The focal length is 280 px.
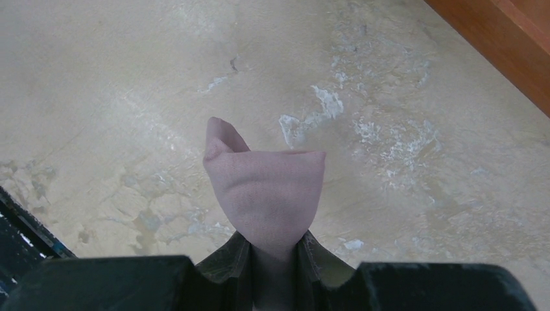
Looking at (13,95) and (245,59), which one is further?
(13,95)

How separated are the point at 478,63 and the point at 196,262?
0.988 ft

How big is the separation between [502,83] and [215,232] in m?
0.274

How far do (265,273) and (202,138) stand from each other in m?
0.176

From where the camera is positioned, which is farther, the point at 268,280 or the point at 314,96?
the point at 314,96

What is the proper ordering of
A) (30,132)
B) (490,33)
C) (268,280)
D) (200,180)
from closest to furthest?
(268,280) → (490,33) → (200,180) → (30,132)

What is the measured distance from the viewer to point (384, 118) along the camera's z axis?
234 millimetres

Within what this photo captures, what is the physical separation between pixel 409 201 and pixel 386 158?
0.042 metres

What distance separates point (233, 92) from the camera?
0.250 m

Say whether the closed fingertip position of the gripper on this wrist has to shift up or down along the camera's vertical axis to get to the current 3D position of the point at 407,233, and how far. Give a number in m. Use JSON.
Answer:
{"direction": "down", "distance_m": 0.028}

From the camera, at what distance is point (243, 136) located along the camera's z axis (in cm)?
25.3

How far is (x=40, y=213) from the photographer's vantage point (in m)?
0.292

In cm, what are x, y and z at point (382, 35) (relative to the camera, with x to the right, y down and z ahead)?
(8.4, -10.0, 22.8)

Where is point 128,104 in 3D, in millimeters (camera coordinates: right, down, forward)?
(-144, -52, 266)

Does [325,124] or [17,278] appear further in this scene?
[17,278]

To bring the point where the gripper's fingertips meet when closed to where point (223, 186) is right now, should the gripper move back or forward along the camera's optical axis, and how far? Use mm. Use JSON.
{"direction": "back", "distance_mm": 34}

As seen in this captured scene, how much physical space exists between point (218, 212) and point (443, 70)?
22.8cm

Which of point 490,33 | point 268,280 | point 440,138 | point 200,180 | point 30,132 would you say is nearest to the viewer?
point 268,280

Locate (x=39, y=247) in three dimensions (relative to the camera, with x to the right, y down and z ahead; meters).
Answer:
(-0.256, 0.094, 0.296)

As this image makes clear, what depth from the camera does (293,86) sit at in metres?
0.242

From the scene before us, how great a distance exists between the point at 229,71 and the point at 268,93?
0.040 metres

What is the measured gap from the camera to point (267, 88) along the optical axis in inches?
9.67

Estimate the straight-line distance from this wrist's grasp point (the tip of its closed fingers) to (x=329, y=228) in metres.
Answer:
0.117

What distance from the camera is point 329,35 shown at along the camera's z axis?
0.767 ft

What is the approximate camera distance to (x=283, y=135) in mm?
248

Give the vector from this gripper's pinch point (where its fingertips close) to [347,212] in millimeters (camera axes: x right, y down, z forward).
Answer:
(61, 11, 100)

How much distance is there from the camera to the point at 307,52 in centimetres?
23.8
